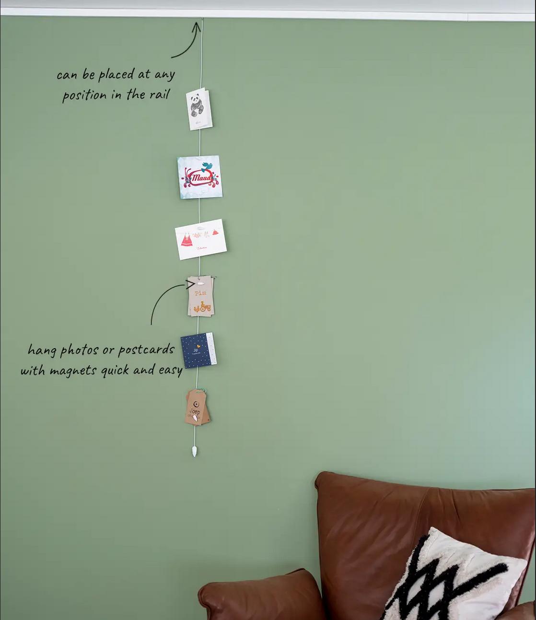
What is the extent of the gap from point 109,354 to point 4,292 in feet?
1.49

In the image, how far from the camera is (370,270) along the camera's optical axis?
2.00 metres

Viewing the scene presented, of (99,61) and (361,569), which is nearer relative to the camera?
(361,569)

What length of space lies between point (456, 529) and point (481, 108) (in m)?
1.47

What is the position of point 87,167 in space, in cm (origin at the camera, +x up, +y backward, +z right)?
(53, -201, -67)

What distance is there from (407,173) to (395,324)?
56 centimetres

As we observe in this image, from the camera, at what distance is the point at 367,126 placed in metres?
2.00

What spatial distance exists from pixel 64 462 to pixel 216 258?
935 millimetres

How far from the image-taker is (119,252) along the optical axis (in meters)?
2.00

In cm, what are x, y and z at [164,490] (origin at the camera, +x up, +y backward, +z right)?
(-66, -198, -38)

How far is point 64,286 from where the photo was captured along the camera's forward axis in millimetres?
2002

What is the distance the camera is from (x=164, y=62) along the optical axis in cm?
202

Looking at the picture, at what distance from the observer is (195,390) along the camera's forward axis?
6.48ft

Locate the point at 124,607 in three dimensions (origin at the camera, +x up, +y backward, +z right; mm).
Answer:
(-1077, -1956, -520)

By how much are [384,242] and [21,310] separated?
1367 millimetres

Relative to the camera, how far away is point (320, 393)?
1.98 m

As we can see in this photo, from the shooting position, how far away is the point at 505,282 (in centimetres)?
198

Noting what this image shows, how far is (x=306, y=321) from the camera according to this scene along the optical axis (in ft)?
6.54

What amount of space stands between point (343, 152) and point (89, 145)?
94cm
